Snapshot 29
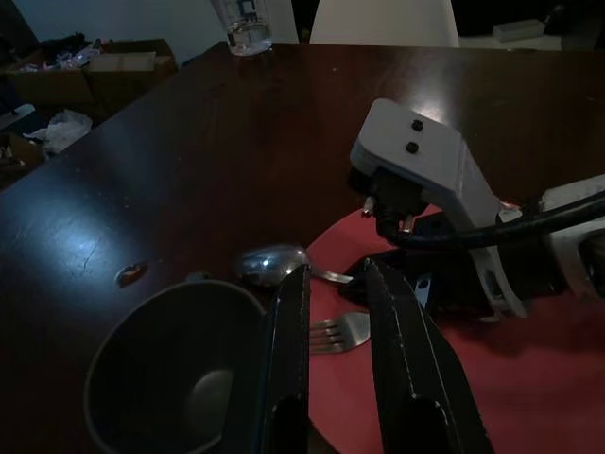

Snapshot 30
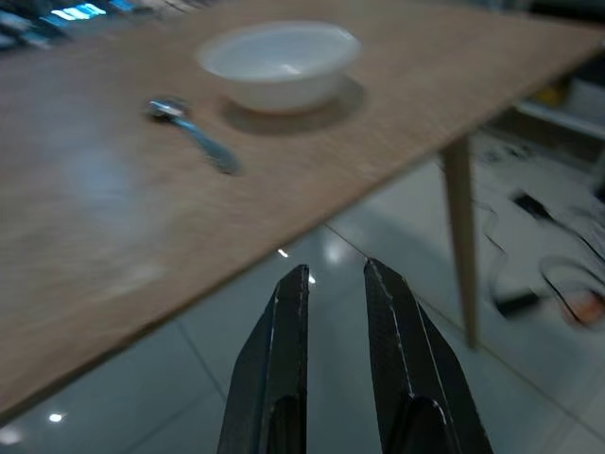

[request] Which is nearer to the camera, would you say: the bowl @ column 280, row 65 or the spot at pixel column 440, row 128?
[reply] spot at pixel column 440, row 128
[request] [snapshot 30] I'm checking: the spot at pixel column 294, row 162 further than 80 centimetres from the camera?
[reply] no
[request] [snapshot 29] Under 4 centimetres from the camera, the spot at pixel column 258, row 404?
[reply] no
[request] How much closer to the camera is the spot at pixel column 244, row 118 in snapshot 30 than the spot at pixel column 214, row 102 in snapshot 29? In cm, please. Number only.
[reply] 18.5
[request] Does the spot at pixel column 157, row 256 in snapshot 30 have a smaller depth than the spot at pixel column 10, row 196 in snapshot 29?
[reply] yes
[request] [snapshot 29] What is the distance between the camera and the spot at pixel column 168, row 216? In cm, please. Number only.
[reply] 40.7
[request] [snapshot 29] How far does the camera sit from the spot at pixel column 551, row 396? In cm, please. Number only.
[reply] 21.5
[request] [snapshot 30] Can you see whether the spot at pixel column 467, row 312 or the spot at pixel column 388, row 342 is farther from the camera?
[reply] spot at pixel column 467, row 312
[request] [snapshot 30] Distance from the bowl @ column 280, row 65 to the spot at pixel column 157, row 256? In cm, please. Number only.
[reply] 29.0
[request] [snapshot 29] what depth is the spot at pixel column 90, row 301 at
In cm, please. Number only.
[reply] 33.8
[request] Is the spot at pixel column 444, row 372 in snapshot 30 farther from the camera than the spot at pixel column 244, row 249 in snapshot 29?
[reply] no
